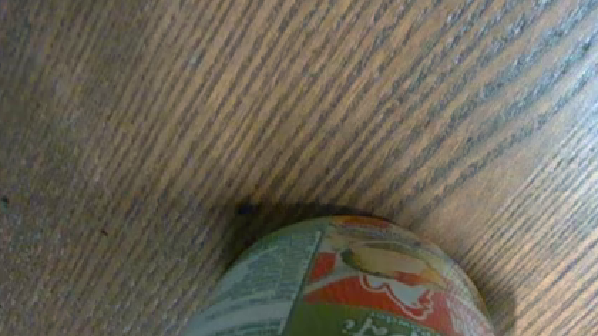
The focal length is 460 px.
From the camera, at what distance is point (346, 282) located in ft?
0.25

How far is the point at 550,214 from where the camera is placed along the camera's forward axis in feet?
0.32

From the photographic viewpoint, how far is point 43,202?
0.12 meters

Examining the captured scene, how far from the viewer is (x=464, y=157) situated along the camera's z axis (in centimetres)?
9.8

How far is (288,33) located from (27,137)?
0.07 m

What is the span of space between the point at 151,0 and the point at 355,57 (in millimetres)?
45

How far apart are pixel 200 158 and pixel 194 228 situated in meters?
0.02

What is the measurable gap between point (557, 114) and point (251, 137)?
2.61 inches

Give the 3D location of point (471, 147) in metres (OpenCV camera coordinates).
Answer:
(0.038, -0.005, 0.098)

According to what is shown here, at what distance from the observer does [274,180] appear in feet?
0.36

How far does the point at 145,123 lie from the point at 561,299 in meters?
0.11

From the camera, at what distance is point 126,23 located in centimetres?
10.6

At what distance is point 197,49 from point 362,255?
0.06 m

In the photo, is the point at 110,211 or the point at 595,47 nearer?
the point at 595,47

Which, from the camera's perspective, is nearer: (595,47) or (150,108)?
(595,47)

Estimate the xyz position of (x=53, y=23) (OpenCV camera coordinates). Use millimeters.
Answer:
(-54, -32, 110)

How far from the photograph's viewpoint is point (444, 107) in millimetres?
97

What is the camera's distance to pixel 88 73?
111mm

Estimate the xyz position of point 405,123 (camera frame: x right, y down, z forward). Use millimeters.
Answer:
(23, -10, 99)

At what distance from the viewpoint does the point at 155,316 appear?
0.410 feet
